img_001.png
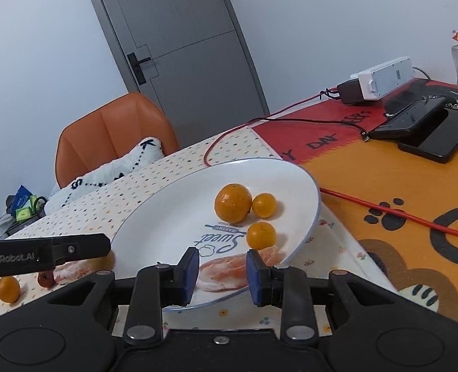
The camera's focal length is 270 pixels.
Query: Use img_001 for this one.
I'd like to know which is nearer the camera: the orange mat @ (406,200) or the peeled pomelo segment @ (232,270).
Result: The peeled pomelo segment is closest.
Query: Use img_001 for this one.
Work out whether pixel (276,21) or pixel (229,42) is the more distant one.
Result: Pixel (229,42).
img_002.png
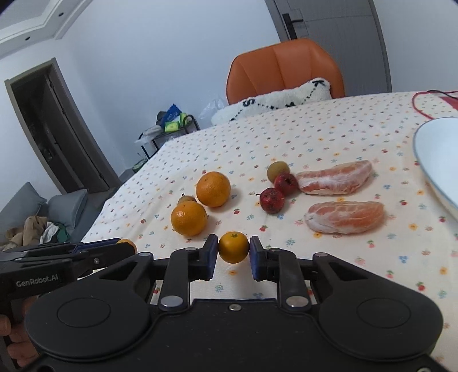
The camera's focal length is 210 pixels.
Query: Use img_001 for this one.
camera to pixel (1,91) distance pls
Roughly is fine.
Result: Around 1.4 m.
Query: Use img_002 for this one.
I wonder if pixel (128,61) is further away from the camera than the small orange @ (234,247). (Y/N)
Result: Y
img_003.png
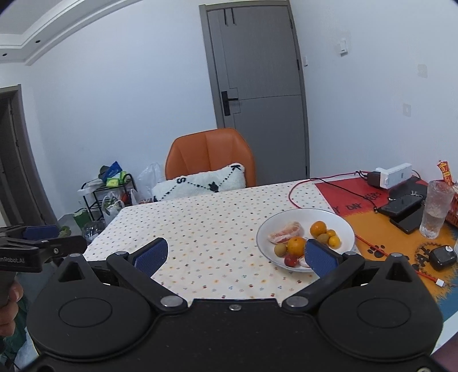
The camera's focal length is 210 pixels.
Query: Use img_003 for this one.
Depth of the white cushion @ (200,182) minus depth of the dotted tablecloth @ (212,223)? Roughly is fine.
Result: 0.5 m more distance.
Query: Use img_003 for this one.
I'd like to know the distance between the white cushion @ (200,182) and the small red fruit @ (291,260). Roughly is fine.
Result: Looks like 0.7 m.
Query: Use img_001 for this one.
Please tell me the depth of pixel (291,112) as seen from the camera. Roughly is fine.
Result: The depth is 0.6 m.
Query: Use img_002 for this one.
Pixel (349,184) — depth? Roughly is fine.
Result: Somewhere near 0.2 m.
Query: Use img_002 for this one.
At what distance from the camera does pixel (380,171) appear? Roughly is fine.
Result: Roughly 0.2 m from the viewpoint.
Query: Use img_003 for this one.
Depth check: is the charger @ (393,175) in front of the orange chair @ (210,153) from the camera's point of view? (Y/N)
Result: Y
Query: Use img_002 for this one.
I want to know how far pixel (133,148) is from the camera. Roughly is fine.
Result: Somewhere near 2.4 m.
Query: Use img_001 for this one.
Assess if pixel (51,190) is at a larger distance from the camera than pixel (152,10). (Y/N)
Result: Y
